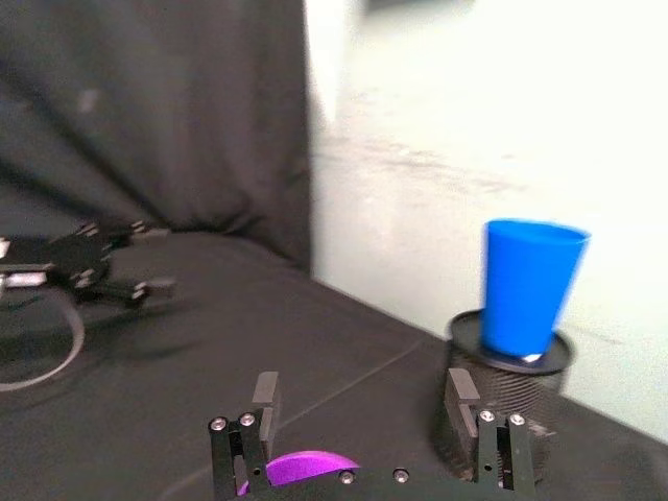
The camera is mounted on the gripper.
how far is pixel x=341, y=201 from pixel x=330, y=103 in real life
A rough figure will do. Around 9 inches.
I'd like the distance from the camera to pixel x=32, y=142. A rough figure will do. Around 25 inches.
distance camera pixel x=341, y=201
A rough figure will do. Around 39 inches.
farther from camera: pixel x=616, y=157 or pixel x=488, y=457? Pixel x=616, y=157.
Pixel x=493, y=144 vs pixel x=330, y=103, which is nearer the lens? Pixel x=493, y=144.
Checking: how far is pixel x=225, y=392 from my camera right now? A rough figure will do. Around 15 inches.
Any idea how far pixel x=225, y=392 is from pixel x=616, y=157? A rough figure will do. Around 22 inches.
